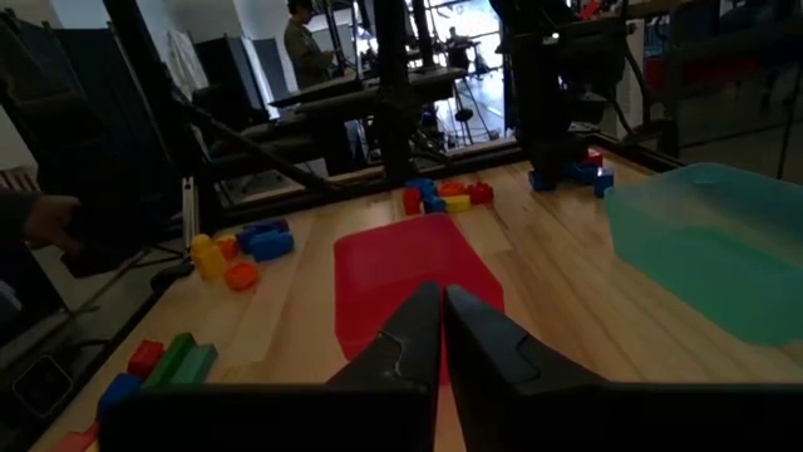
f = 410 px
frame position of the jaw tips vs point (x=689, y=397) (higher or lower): higher
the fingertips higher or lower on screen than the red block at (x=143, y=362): higher
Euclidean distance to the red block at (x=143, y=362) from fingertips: 38.3 cm
